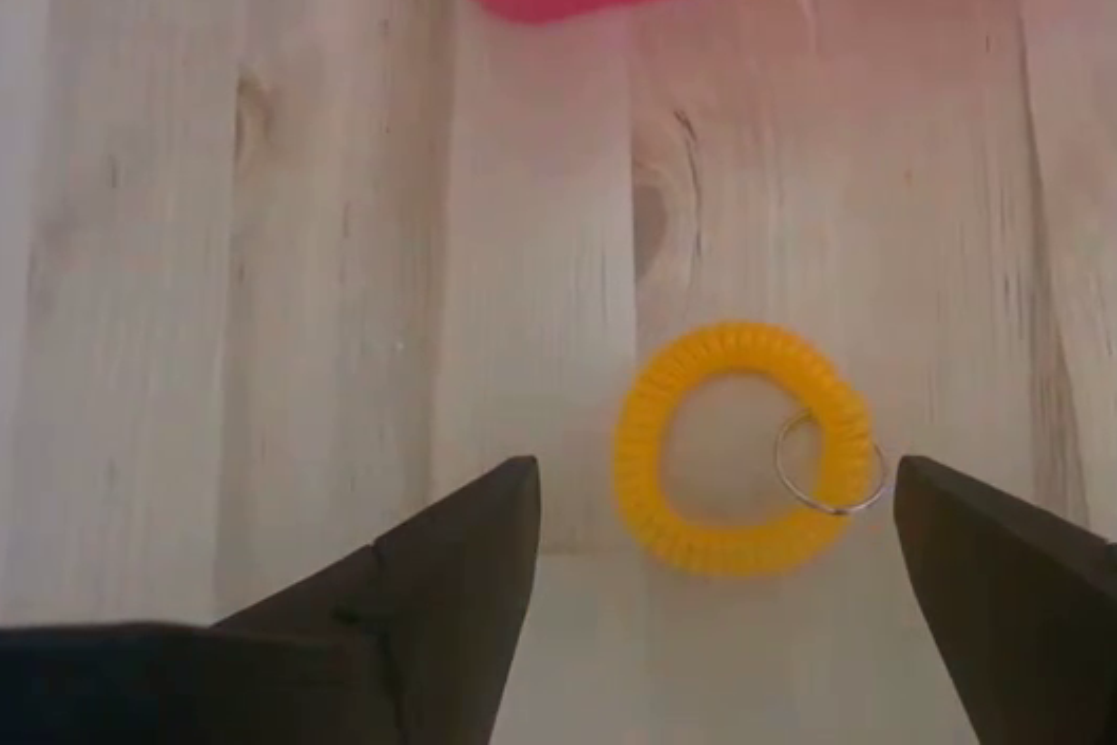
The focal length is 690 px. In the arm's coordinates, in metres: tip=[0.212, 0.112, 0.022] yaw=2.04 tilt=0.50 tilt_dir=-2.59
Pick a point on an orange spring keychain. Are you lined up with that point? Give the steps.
Orange spring keychain: pixel (727, 444)
Where the gripper would land: (715, 482)
Error right in the image ≈ 0.003 m
Error up in the image ≈ 0.008 m
Image right, in the arm's axes = (cos(yaw), sin(yaw)) = (cos(2.04), sin(2.04)) = (-0.452, 0.892)
Image up, in the arm's axes = (-sin(yaw), cos(yaw)) = (-0.892, -0.452)
Move = error right * image right + error up * image up = 0.003 * (-0.452, 0.892) + 0.008 * (-0.892, -0.452) = (-0.008, -0.001) m
Goal = tip + move = (0.212, 0.112) + (-0.008, -0.001) = (0.204, 0.111) m
Length of the move = sqrt((-0.008)^2 + (-0.001)^2) = 0.008 m
Lined up (within 0.02 m)? 0.008 < 0.02, so yes
